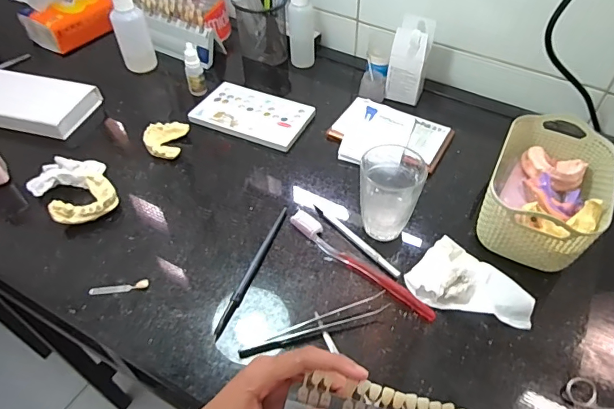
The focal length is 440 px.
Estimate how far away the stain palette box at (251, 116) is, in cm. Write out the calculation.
Edge pixels: (201, 100), (302, 132)
Physical size across the view ≈ 15.2 cm
Size in pixels = √((302 − 201)² + (132 − 100)²) = 106 px
Distance = focal length × physical size ÷ size in pixels = 440 × 15.2 ÷ 106 = 63.1 cm
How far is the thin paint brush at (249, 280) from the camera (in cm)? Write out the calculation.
Edge pixels: (287, 210), (214, 338)
Physical size across the view ≈ 15.5 cm
Size in pixels = √((287 − 214)² + (338 − 210)²) = 147 px
Distance = focal length × physical size ÷ size in pixels = 440 × 15.5 ÷ 147 = 46.4 cm
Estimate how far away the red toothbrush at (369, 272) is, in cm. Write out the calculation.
Edge pixels: (293, 216), (431, 322)
Physical size across the view ≈ 18.6 cm
Size in pixels = √((431 − 293)² + (322 − 216)²) = 174 px
Distance = focal length × physical size ÷ size in pixels = 440 × 18.6 ÷ 174 = 47.0 cm
